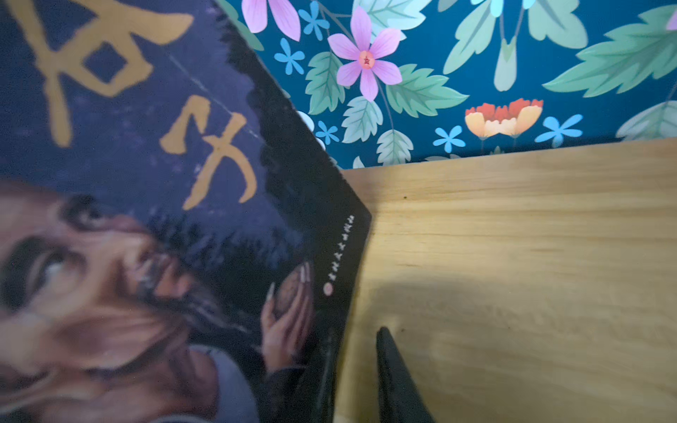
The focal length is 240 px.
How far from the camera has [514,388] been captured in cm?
8.4

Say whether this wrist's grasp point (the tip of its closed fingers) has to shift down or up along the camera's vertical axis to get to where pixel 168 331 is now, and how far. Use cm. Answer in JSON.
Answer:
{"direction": "up", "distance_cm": 1.7}

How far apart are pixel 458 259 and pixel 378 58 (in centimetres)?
19.4

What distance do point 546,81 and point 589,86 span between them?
0.030 meters

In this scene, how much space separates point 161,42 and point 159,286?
65 millimetres

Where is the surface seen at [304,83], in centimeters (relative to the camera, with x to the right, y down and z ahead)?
(-5.6, -13.0, 27.4)

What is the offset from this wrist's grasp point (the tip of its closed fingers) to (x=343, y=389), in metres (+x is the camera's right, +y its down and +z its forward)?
(-0.003, 0.023, 0.006)

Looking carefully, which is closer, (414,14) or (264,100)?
(264,100)

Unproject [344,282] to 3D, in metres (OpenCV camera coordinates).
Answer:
(-0.005, 0.039, 0.126)

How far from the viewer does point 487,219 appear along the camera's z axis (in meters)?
0.128

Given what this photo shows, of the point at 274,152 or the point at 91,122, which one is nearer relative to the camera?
the point at 91,122

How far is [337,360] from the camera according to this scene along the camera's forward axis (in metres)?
0.109

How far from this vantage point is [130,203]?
6.4 centimetres

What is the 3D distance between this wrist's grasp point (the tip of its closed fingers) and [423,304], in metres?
0.039

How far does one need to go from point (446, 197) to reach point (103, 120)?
14.8 cm

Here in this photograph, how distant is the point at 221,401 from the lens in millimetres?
75

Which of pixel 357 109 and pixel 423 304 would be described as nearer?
pixel 423 304

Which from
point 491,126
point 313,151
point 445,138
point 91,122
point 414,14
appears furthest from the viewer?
point 445,138

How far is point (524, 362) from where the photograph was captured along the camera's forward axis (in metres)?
0.088

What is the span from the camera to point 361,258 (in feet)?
0.453

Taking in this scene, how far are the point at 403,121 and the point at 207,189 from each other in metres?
0.231

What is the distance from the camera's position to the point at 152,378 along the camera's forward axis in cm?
6.4

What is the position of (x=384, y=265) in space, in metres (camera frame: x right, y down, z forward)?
(0.017, 0.032, 0.130)

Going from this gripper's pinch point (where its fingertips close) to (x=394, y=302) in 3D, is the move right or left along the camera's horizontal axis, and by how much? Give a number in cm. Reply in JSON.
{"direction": "right", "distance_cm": 2.1}

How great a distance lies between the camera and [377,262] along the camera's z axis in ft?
0.437

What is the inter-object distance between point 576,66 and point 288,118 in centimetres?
22.6

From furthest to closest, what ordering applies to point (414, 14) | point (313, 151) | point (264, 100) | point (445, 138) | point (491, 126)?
1. point (445, 138)
2. point (491, 126)
3. point (414, 14)
4. point (313, 151)
5. point (264, 100)
